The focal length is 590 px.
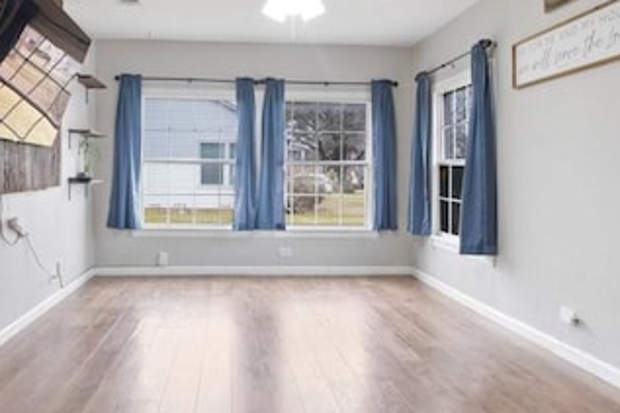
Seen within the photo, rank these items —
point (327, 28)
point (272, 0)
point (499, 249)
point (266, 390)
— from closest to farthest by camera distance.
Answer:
point (266, 390) → point (272, 0) → point (499, 249) → point (327, 28)

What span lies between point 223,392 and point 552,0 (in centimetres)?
299

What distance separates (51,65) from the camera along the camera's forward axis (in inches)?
132

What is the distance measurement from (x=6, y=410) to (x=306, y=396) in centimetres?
137

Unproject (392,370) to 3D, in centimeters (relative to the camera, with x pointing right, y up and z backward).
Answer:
(44, -89, -330)

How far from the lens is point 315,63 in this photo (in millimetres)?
6305

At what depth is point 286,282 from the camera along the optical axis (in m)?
5.88

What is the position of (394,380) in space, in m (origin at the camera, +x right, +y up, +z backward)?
(0.43, -0.90, -3.14)

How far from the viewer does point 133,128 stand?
5.91m

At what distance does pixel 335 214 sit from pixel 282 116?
48.3 inches

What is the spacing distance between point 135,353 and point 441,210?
3410 millimetres

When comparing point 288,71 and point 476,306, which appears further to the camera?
point 288,71

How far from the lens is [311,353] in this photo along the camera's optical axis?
3.59 metres

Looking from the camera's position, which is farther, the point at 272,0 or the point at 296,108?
the point at 296,108

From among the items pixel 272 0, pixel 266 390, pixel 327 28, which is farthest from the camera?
pixel 327 28

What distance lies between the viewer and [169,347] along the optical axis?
363 cm

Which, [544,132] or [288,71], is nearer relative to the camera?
[544,132]

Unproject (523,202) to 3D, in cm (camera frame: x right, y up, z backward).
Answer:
(144, 3, -414)

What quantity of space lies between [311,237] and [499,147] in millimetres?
2477

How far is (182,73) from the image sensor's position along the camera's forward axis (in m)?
6.07

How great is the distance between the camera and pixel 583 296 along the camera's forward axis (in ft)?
11.3

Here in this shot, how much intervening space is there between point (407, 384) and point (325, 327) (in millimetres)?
1189

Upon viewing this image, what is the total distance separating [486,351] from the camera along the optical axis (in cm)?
373
